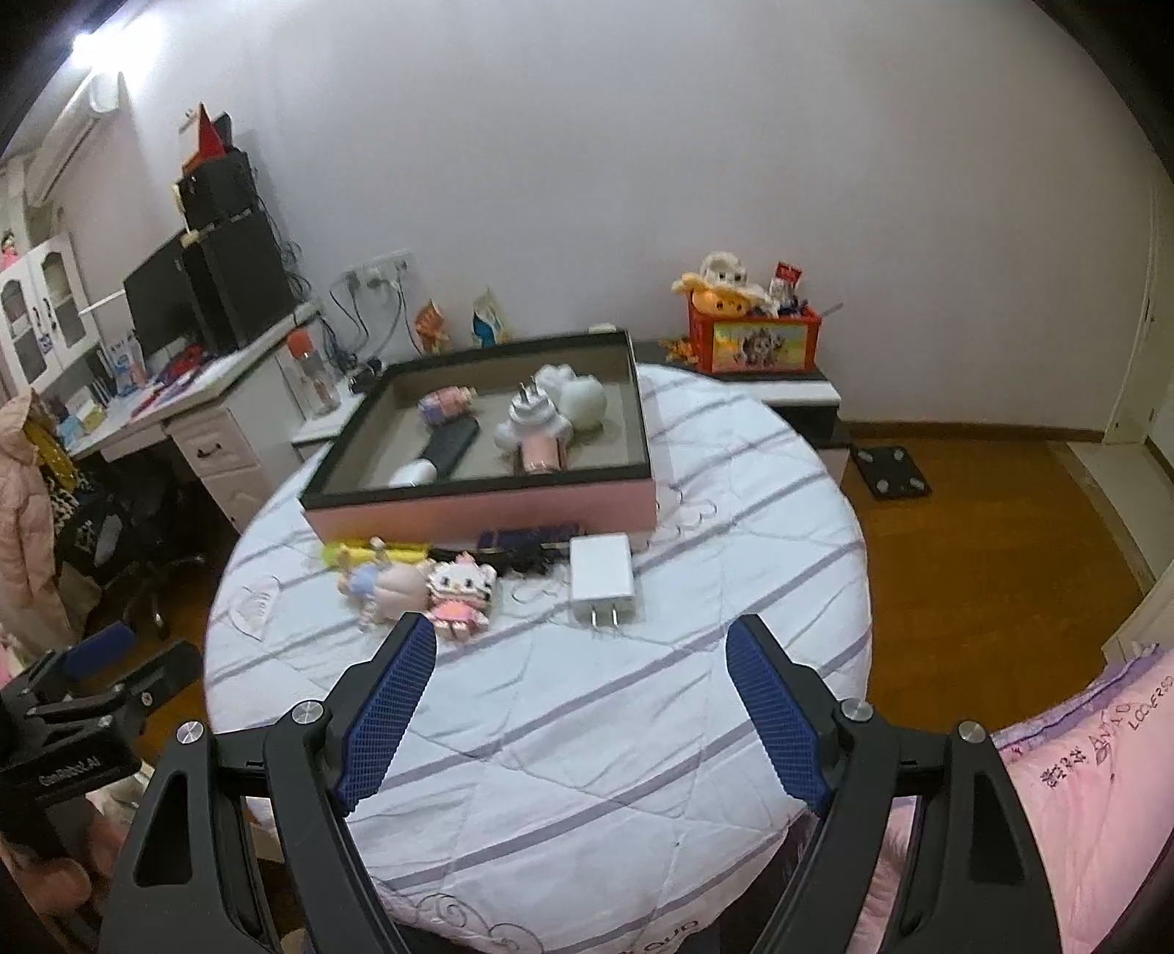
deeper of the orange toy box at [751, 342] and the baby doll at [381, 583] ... orange toy box
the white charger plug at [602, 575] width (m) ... 0.04
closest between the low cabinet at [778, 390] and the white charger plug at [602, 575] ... white charger plug
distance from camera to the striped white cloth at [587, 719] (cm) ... 23
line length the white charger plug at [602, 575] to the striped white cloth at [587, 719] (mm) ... 90
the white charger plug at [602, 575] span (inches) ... 2
